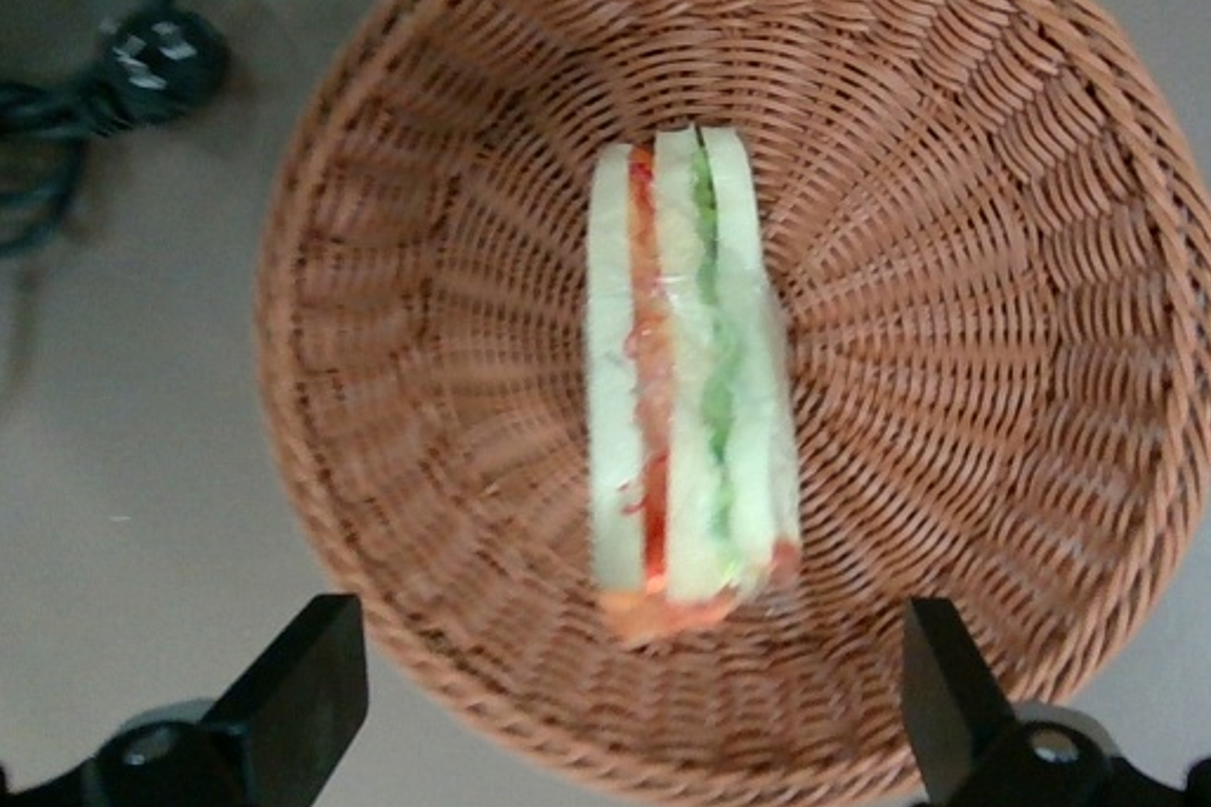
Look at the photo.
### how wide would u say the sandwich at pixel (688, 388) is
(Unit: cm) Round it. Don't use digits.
Six centimetres

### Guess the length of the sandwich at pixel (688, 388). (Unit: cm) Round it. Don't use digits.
Fifteen centimetres

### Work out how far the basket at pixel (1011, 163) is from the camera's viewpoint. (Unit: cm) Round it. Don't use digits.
Twenty-nine centimetres

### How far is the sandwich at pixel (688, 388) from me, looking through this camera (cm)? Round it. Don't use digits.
Twenty-five centimetres

